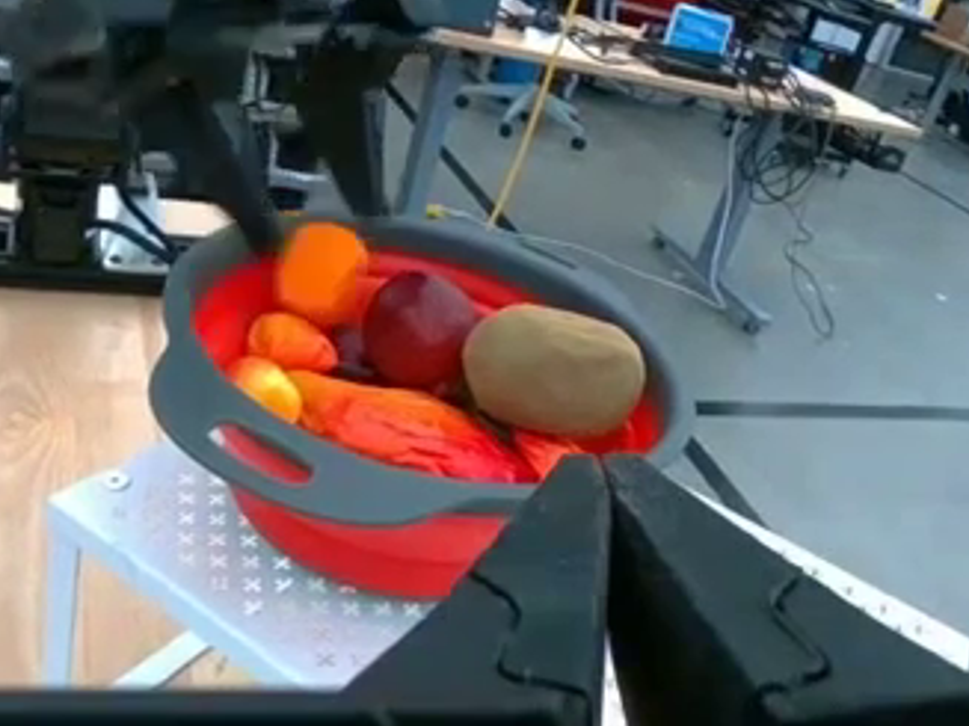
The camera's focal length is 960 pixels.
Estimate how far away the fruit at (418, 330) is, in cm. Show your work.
Physical size ≈ 3.9 cm
Edge pixels: (369, 311), (460, 347)
Size in the image = √((460 − 369)² + (347 − 311)²) = 98 px
Depth = focal length × physical size ÷ size in the image = 960 × 3.9 ÷ 98 = 38.2 cm
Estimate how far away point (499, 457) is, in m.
0.35
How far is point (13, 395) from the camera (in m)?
0.61
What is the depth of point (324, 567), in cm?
33.7
